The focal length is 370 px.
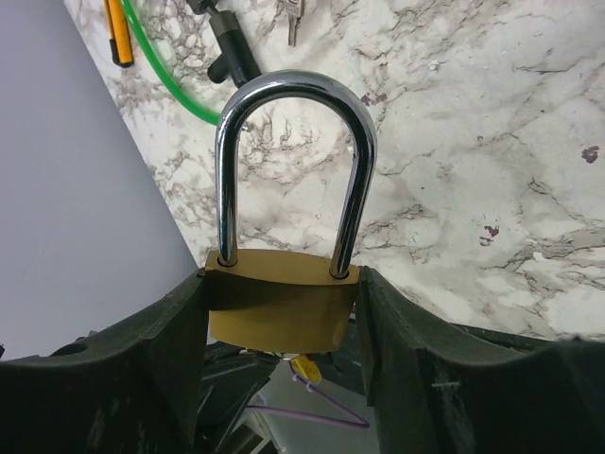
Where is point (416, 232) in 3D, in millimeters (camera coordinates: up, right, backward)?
(-2, 94, -315)

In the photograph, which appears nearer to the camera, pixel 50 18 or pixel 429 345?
pixel 429 345

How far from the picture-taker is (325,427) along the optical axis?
25.91 inches

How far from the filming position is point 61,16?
0.639 m

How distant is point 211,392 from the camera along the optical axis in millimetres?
210

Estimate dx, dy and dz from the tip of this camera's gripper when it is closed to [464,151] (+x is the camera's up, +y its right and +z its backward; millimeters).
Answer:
(73, 115, -104)

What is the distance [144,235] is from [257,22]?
524 millimetres

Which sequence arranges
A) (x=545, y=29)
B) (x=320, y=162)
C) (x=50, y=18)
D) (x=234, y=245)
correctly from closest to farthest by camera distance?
1. (x=234, y=245)
2. (x=545, y=29)
3. (x=320, y=162)
4. (x=50, y=18)

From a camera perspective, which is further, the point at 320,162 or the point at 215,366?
the point at 320,162

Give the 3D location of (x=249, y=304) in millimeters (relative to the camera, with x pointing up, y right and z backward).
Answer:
(-27, -20, -133)

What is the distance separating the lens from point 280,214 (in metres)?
0.446

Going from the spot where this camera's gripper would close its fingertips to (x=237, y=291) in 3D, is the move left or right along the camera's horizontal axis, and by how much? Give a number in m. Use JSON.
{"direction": "left", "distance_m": 0.018}

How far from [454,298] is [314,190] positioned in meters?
0.167

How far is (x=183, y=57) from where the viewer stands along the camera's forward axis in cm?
43.2

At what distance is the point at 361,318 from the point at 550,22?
0.184 meters

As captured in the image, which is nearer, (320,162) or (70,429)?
(70,429)

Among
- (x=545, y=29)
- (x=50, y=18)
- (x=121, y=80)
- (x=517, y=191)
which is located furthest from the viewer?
(x=50, y=18)

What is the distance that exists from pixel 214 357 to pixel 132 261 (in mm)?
577

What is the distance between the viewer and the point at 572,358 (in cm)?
3.8

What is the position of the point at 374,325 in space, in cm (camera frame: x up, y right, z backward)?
(-3.1, 2.2, -11.8)

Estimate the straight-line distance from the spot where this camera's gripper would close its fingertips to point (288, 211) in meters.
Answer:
0.284

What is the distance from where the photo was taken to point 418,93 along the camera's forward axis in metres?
0.256

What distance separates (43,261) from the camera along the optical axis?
622 mm

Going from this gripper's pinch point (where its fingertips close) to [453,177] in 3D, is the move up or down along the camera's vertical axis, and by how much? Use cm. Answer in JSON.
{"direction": "up", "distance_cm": 5.7}

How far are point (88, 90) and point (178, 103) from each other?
0.297 m

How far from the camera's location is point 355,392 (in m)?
0.518

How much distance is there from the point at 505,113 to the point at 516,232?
0.270 feet
